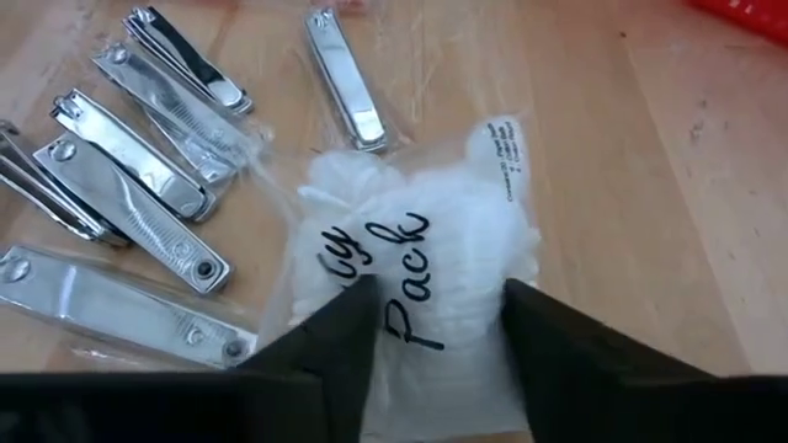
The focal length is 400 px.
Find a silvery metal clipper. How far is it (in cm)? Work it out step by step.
Position in the image: (107, 305)
Endpoints: (115, 339), (135, 279)
Size in the image = sqrt((135 - 115)^2 + (339 - 279)^2) = 63 px
True size ≈ 1.8 cm
Distance from the camera = focal length * true size / size in the image = 400 * 1.8 / 63 = 11.4 cm
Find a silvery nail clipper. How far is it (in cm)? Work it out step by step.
Position in the image: (75, 161)
Endpoints: (120, 229), (149, 195)
Size in the image = sqrt((149 - 120)^2 + (229 - 195)^2) = 45 px
True size ≈ 1.4 cm
Distance from the camera = focal length * true size / size in the image = 400 * 1.4 / 45 = 12.4 cm
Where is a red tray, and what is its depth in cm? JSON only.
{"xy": [761, 20], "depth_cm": 17.5}
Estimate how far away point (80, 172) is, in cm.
13.4
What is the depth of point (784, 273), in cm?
12.5
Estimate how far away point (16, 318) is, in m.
0.116
